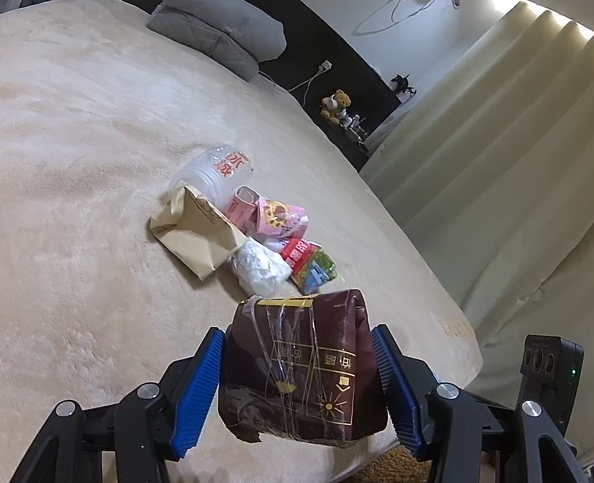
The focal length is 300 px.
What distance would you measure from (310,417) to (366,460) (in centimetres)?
28.0

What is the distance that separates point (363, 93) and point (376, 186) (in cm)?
77.6

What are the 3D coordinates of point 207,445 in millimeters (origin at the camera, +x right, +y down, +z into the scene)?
(-62, 138, 165)

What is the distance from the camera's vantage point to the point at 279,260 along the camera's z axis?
0.279 metres

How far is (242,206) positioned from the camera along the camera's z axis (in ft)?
0.930

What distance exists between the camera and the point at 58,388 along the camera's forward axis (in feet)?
0.374

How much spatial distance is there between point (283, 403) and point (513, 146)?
1874 millimetres

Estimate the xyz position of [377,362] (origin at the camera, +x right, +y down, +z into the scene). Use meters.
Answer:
(0.028, 0.041, 0.096)

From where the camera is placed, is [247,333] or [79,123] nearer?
[247,333]

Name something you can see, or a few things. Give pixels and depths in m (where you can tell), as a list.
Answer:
- curtain [544,152]: 1.164 m
- brown packet [303,372]: 0.087 m
- bed [29,176]

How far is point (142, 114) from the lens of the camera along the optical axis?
0.364 metres

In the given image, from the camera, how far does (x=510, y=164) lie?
1318 mm

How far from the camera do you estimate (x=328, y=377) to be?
8.4 cm

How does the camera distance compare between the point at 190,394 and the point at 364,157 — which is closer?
the point at 190,394

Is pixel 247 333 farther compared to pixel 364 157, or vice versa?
pixel 364 157

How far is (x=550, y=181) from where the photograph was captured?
1100 millimetres

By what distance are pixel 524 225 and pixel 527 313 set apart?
42.7 centimetres

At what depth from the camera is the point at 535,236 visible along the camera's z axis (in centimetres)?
109.3
